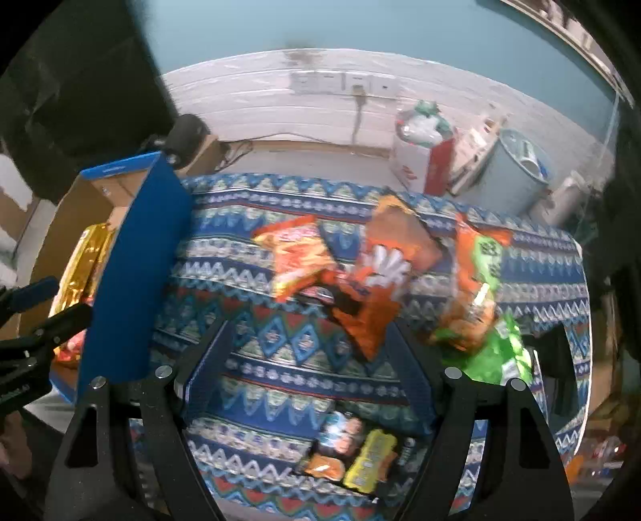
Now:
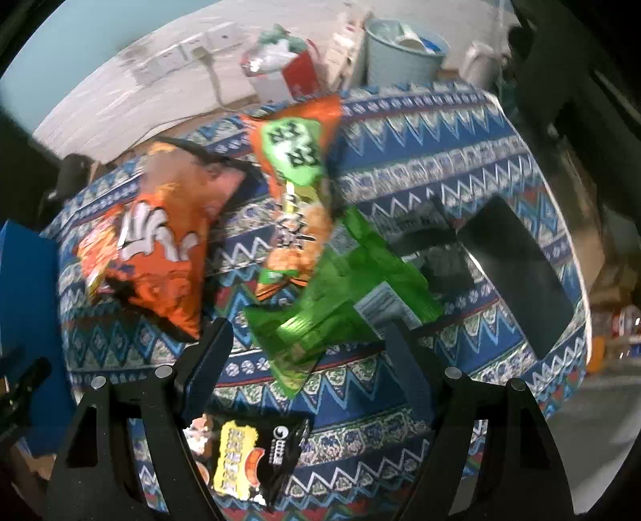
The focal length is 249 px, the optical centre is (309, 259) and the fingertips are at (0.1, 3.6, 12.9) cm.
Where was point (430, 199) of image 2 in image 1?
[527, 314]
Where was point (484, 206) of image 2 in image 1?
[552, 328]
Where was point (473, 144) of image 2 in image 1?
[559, 283]
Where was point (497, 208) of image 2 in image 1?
[559, 331]
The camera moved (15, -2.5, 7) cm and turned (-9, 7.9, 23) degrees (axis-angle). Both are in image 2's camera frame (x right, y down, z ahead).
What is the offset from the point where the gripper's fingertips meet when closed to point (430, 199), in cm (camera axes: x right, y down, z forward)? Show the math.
Same point in image 1: (527, 314)
Lens distortion: too large to triangulate
Estimated depth ≈ 20.7 cm
Right of the camera ≈ 11.2 cm
Down from the camera ≈ -5.6 cm
Offset = (right, down, depth) − fingertips = (11.2, -5.6, 20.7) − (0.1, 3.6, 12.9) = (11.1, -9.2, 7.8) cm
Between the fingers? no
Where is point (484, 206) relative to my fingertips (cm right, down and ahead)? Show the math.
Same point in image 1: (552, 328)
Lens distortion: too large to triangulate
Estimated depth ≈ 18.9 cm
Right of the camera ≈ 16.7 cm
Down from the camera ≈ -5.0 cm
Offset = (right, down, depth) − fingertips = (16.7, -5.0, 18.9) − (0.1, 3.6, 12.9) = (16.6, -8.6, 6.0) cm
Between the fingers? no
